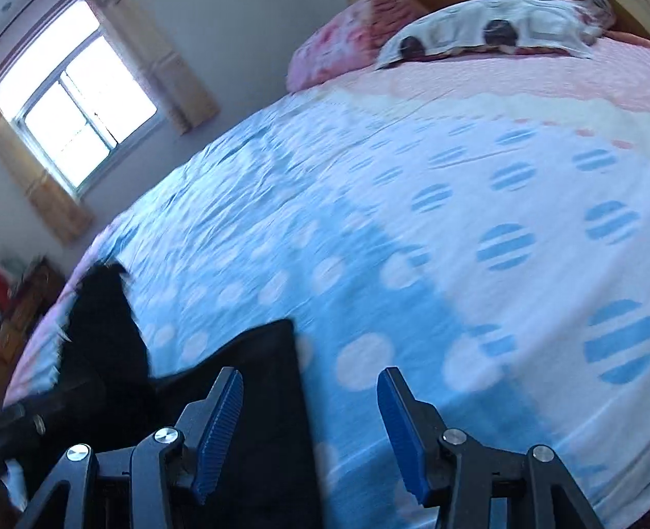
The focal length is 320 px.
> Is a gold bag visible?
no
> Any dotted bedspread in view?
yes
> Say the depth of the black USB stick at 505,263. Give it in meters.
not in frame
